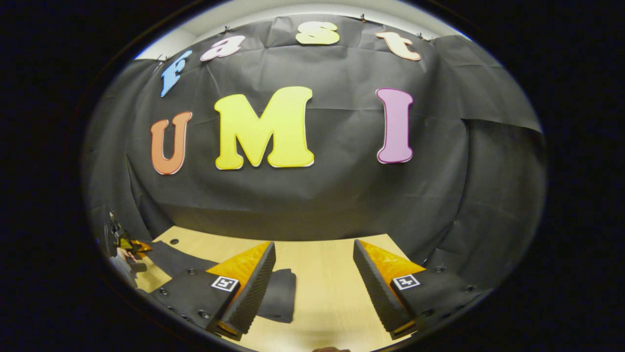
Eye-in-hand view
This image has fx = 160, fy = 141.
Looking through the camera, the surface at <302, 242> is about 67.8 cm away.
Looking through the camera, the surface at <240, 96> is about 48.1 cm away.
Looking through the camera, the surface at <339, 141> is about 54.2 cm away.
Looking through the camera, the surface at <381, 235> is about 68.0 cm away.
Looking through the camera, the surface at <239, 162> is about 54.5 cm away.
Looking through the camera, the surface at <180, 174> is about 53.7 cm away.
